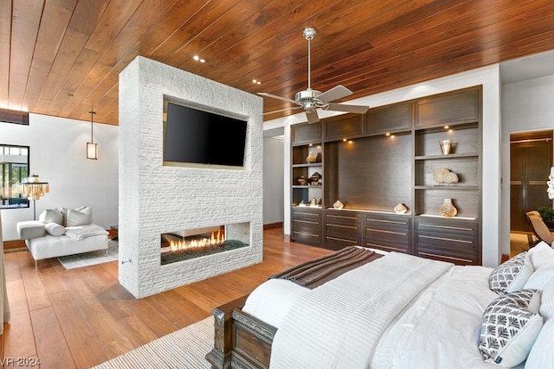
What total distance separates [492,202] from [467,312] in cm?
313

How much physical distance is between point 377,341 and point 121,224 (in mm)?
3438

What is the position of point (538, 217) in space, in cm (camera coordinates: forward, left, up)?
(446, -437, -56)

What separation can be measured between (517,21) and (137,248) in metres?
4.84

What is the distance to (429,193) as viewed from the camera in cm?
478

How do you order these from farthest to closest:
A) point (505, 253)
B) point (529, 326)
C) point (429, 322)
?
point (505, 253), point (429, 322), point (529, 326)

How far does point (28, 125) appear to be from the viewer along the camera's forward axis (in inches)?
224

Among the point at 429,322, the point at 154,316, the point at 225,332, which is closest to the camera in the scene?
the point at 429,322

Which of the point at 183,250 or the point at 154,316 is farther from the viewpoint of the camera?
the point at 183,250

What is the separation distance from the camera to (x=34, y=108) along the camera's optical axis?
5.40 metres

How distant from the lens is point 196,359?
2103 mm

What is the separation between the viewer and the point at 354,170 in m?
5.73

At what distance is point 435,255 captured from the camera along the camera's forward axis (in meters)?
4.33

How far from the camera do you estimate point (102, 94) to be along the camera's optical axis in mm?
4624

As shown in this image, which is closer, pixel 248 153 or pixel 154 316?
pixel 154 316

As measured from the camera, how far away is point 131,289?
10.9ft

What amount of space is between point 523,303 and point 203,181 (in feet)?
11.5

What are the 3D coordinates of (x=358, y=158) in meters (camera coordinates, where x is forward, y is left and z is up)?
(5.69, -1.75, 0.57)

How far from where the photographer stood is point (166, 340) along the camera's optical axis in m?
2.35

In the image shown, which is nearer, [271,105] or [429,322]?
[429,322]

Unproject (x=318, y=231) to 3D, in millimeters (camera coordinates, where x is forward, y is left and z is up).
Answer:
(5819, -907, -1022)

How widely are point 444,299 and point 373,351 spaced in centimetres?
67

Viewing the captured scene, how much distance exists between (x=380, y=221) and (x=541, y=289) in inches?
136
